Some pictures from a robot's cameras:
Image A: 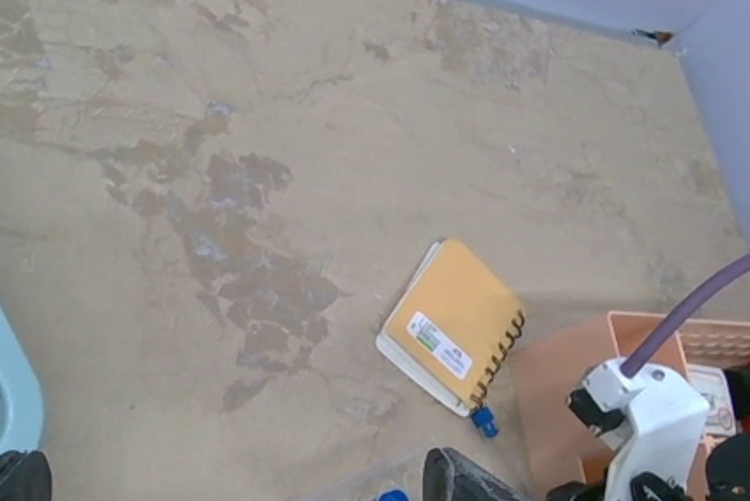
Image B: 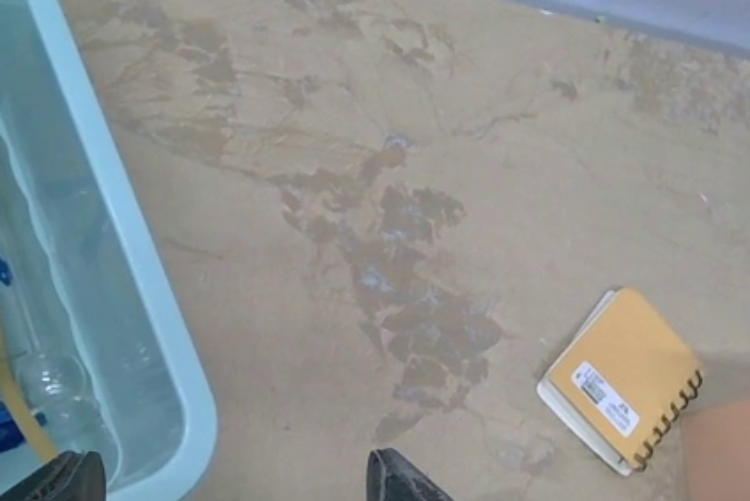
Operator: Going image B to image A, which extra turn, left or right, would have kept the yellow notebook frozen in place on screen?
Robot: left
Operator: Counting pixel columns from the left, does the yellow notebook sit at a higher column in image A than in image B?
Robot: no
